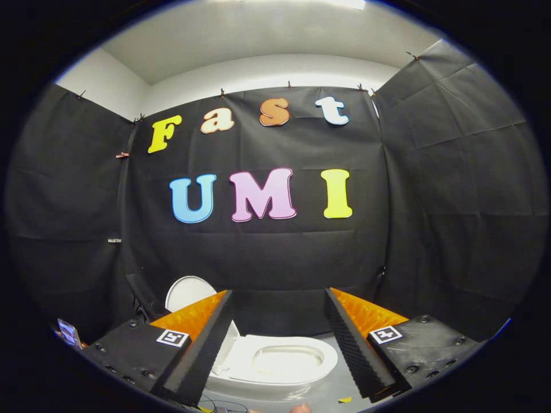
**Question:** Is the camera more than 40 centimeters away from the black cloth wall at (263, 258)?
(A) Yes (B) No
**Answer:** A

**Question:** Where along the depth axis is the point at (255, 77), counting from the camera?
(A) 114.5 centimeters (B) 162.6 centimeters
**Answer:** A

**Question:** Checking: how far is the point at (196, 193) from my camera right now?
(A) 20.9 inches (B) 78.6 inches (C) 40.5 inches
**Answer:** C

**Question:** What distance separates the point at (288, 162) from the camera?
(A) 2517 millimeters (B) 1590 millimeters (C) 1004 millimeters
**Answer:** C

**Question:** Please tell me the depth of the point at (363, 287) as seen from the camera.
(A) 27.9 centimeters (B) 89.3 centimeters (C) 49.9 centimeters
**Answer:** B

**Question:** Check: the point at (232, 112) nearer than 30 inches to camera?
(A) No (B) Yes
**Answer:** A

